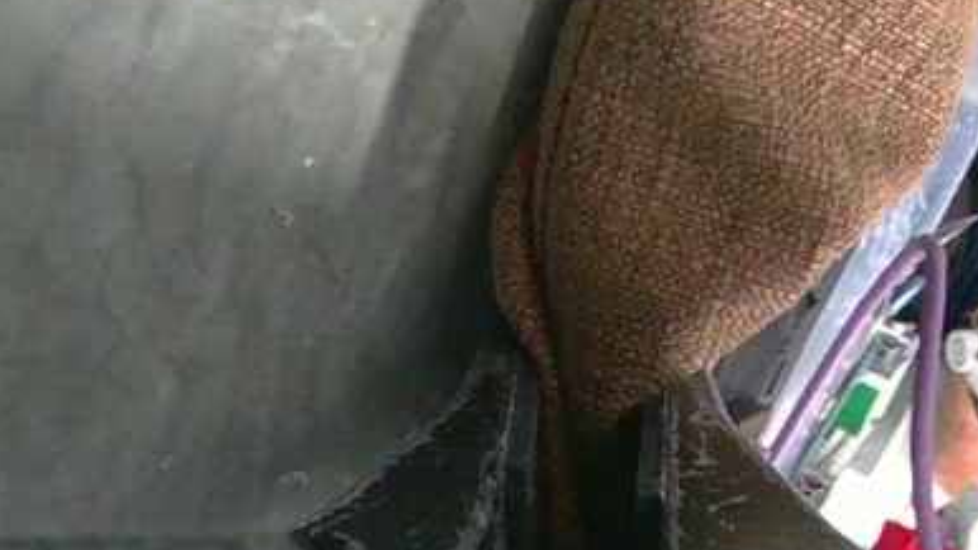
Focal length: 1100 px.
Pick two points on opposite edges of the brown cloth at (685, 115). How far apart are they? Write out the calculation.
Actual span ≈ 4.1 cm
Edges: (555, 54), (885, 209)
Span in pixels = √((885 − 555)² + (209 − 54)²) = 365 px
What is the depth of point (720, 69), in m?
0.114
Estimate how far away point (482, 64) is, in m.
0.116
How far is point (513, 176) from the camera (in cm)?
12.4
